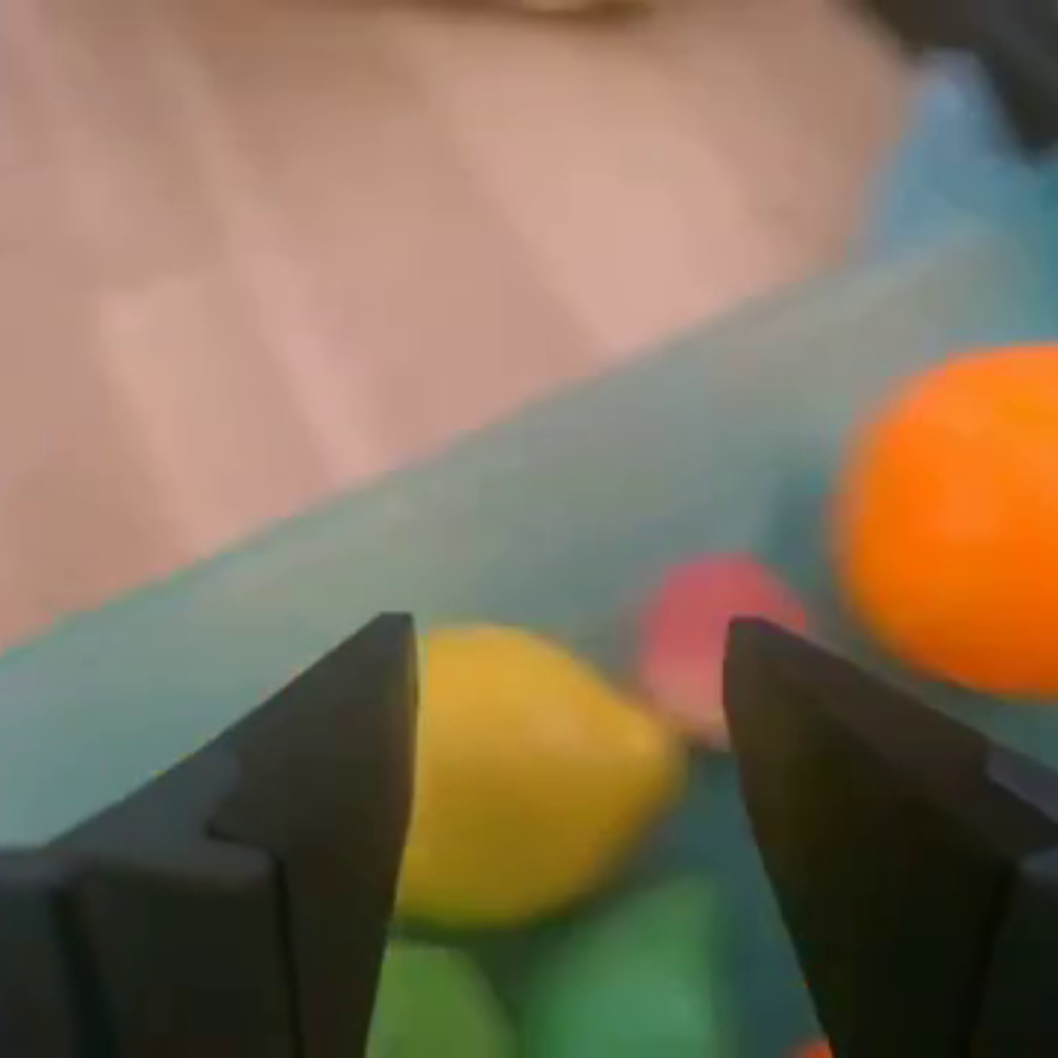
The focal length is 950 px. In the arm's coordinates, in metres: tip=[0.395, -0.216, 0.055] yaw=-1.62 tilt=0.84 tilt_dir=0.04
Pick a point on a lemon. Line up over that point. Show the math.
Lemon: at (551, 762)
Going straight down, the gripper lands at: (565, 722)
Offset right in the picture ≈ -0.003 m
Offset up in the picture ≈ -0.005 m
Picture right, in the arm's axes = (cos(yaw), sin(yaw)) = (cos(-1.62), sin(-1.62)) = (-0.049, -0.999)
Picture up, in the arm's axes = (-sin(yaw), cos(yaw)) = (0.999, -0.049)
Move = offset right * picture right + offset up * picture up = -0.003 * (-0.049, -0.999) + (-0.005) * (0.999, -0.049) = (-0.005, 0.003) m
Goal = tip + move = (0.395, -0.216) + (-0.005, 0.003) = (0.390, -0.213) m
Distance to move = sqrt((-0.005)^2 + 0.003^2) = 0.006 m
Already lined up (within 0.02 m)? 0.006 < 0.02, so yes
